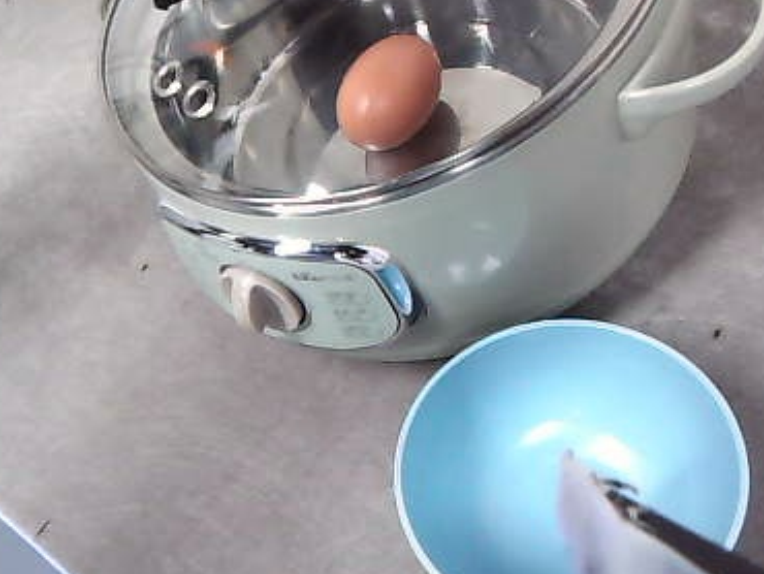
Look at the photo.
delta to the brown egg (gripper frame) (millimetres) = right by 63, then up by 17, then forward by 311
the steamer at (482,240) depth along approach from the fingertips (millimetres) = 216
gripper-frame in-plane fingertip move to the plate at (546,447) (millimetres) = right by 123, then down by 117
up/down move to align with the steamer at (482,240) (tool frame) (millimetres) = down by 26
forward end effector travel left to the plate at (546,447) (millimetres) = 224
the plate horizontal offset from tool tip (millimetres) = right by 123
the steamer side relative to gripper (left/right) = right
